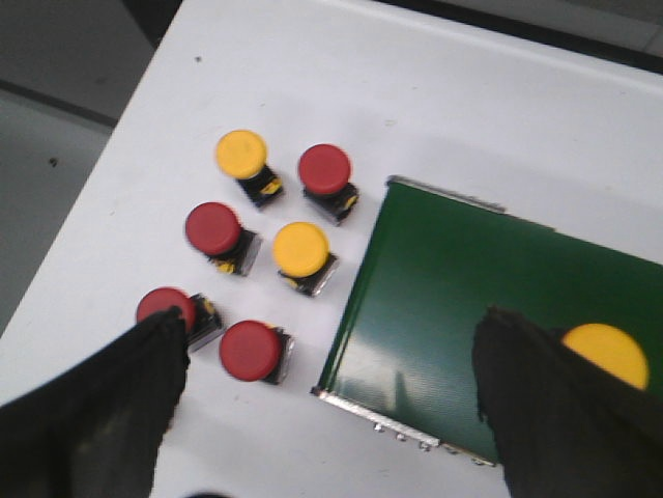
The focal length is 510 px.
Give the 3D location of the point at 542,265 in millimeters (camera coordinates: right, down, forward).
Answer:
(134, 24, 327)

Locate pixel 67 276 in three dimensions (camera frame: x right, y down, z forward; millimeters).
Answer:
(-217, 40, 423)

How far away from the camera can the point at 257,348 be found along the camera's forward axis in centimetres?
31.9

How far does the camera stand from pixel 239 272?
0.392m

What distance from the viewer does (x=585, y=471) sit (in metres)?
0.071

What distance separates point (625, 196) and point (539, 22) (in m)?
0.166

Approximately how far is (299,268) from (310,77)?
20.7 cm

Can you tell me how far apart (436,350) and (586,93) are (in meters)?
0.270

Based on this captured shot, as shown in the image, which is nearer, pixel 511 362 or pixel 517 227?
pixel 511 362

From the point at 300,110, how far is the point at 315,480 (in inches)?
11.66

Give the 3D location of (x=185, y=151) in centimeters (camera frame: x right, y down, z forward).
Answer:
(-12.8, -6.6, 44.9)

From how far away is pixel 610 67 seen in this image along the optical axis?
1.452ft

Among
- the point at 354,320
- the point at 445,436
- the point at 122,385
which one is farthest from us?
the point at 354,320

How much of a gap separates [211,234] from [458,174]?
208 millimetres

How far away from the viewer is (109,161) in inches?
17.81

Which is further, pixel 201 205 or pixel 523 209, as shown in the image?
pixel 523 209

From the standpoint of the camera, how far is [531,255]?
0.329m

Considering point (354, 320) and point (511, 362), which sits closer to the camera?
point (511, 362)

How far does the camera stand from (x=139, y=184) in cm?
44.3

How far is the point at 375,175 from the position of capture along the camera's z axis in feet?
1.407

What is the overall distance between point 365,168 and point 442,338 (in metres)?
0.169

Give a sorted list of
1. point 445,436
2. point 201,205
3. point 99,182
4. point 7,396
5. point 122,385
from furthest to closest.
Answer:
point 99,182 > point 7,396 > point 201,205 > point 445,436 > point 122,385

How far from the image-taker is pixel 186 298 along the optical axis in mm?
336
